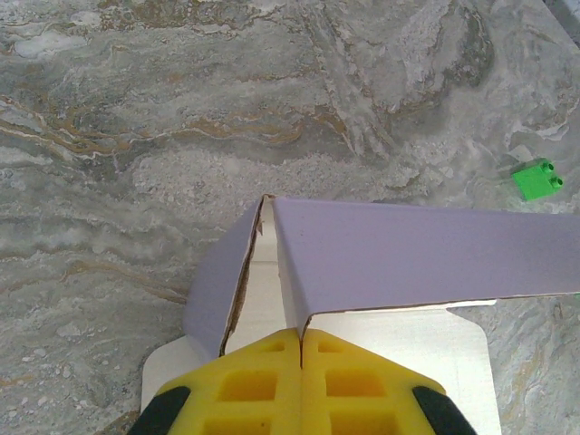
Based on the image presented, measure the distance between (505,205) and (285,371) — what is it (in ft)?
1.126

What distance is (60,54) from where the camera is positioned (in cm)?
22.3

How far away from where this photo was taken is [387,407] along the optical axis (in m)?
0.057

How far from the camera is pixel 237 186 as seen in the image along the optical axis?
0.807 feet

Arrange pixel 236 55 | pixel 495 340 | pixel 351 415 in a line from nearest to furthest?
pixel 351 415 → pixel 236 55 → pixel 495 340

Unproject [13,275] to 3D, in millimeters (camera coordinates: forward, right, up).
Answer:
(188, -150, -31)

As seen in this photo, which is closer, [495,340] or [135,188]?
[135,188]

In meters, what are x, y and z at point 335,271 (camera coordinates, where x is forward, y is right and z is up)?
(0.087, 0.010, -0.013)

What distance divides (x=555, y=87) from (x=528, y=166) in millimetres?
134

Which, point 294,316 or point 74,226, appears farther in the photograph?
point 74,226

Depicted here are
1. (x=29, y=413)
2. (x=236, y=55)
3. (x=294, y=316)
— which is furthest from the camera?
(x=236, y=55)

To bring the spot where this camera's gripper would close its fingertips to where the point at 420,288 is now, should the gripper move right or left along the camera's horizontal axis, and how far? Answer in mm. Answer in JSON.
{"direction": "right", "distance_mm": 31}

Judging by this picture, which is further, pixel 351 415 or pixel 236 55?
pixel 236 55

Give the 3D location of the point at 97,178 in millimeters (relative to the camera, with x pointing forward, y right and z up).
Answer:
(214, -120, 24)

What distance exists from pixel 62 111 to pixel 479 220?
0.773 feet

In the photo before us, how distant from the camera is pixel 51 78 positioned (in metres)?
0.218

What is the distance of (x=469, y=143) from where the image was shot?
343 millimetres

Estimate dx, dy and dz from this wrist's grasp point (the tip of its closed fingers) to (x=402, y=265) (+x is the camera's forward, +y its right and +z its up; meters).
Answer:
(0.001, 0.027, 0.022)

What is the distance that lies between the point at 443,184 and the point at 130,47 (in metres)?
0.272

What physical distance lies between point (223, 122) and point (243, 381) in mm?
212

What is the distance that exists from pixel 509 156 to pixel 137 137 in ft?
1.141

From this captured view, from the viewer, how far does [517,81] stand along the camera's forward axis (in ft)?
1.301

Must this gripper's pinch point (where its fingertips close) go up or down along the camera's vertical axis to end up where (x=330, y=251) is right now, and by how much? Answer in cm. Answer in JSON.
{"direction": "up", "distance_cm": 2.6}

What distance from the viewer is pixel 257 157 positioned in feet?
0.842

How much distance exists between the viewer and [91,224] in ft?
0.681

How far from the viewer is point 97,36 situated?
9.22 inches

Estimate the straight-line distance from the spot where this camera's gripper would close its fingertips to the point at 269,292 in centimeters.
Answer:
14.4
